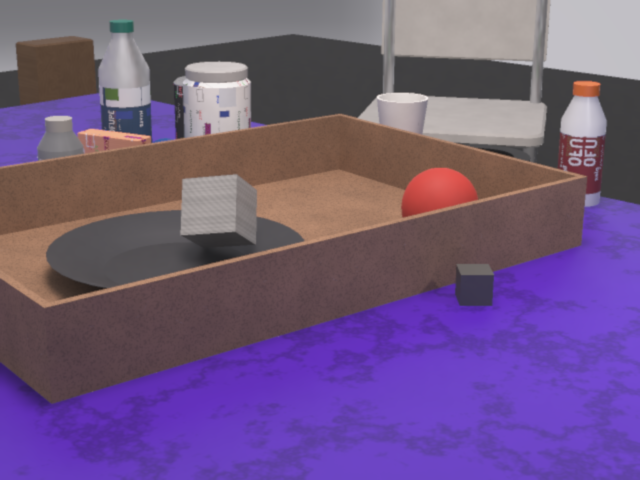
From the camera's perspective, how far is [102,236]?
1107mm

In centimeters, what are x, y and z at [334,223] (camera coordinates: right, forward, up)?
(1.6, 120.5, 1.8)

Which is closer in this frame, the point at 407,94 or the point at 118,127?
the point at 118,127

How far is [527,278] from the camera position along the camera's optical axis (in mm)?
1049

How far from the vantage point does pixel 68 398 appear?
79.8 cm

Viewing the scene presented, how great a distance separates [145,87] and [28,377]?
624mm

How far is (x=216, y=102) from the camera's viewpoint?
4.410 ft

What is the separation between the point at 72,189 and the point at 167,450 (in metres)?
0.537

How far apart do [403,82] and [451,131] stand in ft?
10.850

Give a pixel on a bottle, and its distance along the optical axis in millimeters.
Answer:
(124, 84), 1349 millimeters

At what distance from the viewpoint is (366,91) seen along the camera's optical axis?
17.878 feet

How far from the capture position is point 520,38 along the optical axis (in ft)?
8.992

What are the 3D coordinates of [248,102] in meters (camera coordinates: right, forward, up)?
(-0.090, 1.374, 0.174)

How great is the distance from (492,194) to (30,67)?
1.577 metres

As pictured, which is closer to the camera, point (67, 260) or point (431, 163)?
point (67, 260)

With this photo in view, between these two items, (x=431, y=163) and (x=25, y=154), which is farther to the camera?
(x=25, y=154)

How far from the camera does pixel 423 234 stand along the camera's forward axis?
0.991 meters

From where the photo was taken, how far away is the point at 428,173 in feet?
3.638
